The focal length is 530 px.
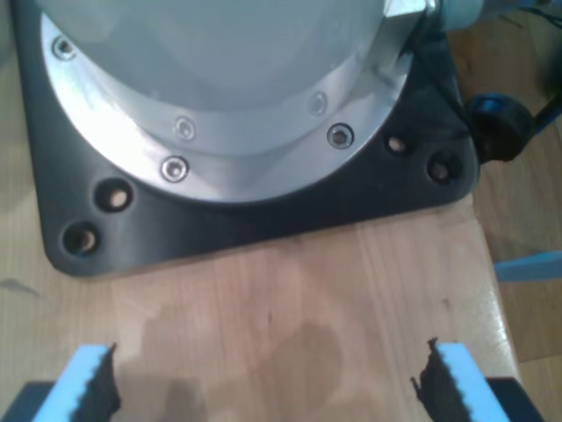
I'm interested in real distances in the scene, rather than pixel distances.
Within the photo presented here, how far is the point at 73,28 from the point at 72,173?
0.334 feet

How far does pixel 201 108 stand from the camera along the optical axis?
10.4 centimetres

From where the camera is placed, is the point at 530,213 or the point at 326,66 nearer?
the point at 326,66

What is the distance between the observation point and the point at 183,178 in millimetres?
164

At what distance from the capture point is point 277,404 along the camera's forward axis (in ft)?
0.572

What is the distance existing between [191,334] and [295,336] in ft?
0.112

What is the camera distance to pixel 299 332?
17.8 cm

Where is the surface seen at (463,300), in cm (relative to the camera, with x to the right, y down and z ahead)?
(6.1, 2.8, 18.0)

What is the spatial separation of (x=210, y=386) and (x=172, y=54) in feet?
0.402

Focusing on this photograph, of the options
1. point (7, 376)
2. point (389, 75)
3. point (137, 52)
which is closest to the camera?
point (137, 52)

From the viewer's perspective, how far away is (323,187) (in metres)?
0.167

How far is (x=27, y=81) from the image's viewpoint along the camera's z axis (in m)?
0.182

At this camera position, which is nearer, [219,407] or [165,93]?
[165,93]

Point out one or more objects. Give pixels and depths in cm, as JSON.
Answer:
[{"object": "black plate", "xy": [264, 212], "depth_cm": 16.6}, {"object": "wooden board", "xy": [290, 308], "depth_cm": 17.9}]

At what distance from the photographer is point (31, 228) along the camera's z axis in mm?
180

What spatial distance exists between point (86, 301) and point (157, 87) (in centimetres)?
10.5

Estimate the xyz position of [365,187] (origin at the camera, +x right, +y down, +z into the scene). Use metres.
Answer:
(0.028, -0.009, 0.181)

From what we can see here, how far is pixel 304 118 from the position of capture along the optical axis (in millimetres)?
117
